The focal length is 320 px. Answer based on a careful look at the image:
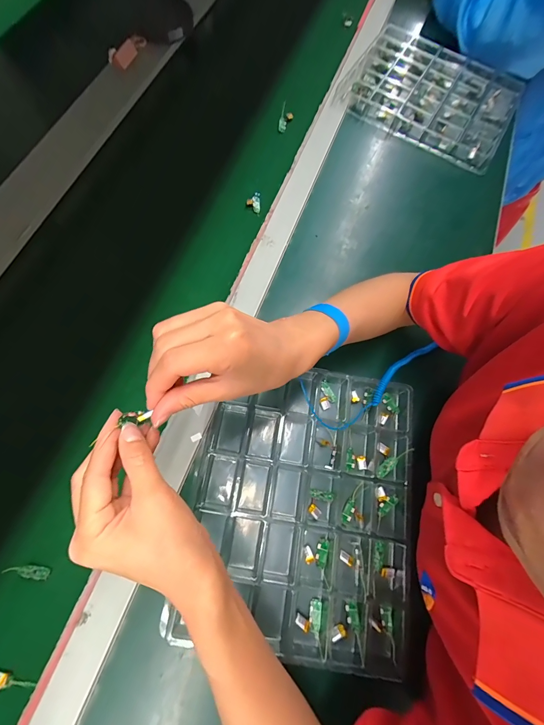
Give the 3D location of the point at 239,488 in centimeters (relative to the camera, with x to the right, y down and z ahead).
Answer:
(-3.5, 13.5, 34.8)

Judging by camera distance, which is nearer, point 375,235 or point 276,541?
point 276,541

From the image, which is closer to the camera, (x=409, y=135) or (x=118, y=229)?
(x=409, y=135)

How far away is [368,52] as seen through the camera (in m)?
0.60

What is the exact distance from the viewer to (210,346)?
0.21 metres

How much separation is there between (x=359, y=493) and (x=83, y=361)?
0.82m

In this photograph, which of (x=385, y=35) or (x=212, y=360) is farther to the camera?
(x=385, y=35)

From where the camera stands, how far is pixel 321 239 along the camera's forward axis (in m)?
0.49

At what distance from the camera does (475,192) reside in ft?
1.75

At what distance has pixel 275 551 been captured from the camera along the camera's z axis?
0.36 meters

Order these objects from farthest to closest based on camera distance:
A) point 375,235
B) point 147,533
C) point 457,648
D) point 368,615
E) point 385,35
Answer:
point 385,35 → point 375,235 → point 368,615 → point 457,648 → point 147,533

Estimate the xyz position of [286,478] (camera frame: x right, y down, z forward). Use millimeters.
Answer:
(16, 135, 377)

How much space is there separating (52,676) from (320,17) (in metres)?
1.30

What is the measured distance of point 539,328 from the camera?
239mm

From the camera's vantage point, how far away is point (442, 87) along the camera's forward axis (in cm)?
60.0

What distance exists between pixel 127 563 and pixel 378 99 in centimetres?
74.6

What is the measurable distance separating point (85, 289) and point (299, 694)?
0.89 meters

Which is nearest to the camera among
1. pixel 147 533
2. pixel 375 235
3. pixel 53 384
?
pixel 147 533

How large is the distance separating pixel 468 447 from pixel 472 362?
0.13 metres

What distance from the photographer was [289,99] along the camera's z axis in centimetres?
110.6

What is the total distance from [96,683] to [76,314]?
78.1 cm

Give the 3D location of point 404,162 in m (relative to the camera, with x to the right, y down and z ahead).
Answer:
(0.230, -0.348, 0.564)

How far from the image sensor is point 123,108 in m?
0.60
